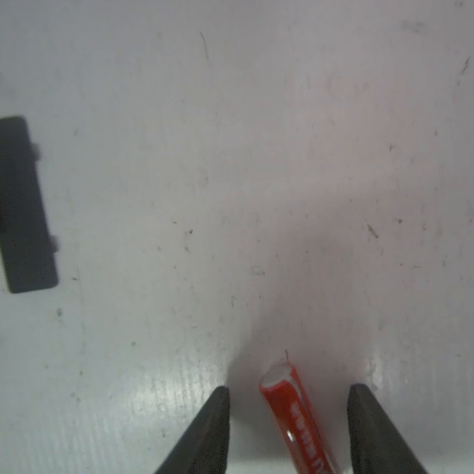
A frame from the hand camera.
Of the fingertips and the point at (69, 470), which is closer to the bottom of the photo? the point at (69, 470)
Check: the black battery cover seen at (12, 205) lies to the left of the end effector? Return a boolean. true
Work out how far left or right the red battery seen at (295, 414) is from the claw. right 7 millimeters
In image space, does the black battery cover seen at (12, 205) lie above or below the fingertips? above
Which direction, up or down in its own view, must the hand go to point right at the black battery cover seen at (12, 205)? up
